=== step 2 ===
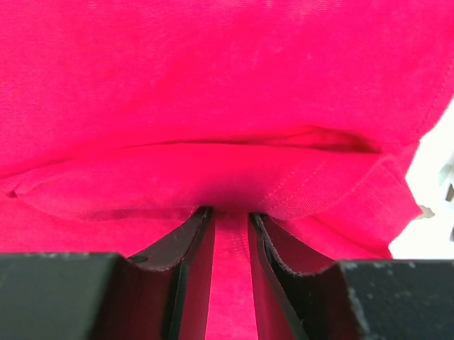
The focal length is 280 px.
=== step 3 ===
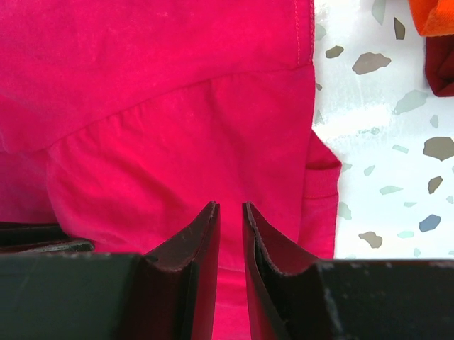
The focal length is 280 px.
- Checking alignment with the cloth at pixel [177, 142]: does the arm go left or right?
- Left
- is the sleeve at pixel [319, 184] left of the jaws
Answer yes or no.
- No
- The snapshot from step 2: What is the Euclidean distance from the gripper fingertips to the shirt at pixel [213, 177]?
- About 2 cm
